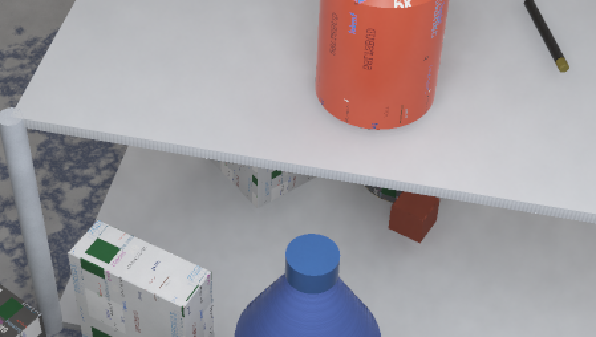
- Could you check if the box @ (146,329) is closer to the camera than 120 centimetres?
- yes
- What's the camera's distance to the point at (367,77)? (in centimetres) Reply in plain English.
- Approximately 75.1 centimetres.
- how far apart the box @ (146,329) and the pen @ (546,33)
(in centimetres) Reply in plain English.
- Close to 36.8 centimetres.
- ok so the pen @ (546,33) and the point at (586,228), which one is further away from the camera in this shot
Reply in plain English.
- The point at (586,228) is deeper.
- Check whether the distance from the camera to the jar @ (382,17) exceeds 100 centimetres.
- no
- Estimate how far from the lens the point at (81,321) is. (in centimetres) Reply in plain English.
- It's 85.2 centimetres away.
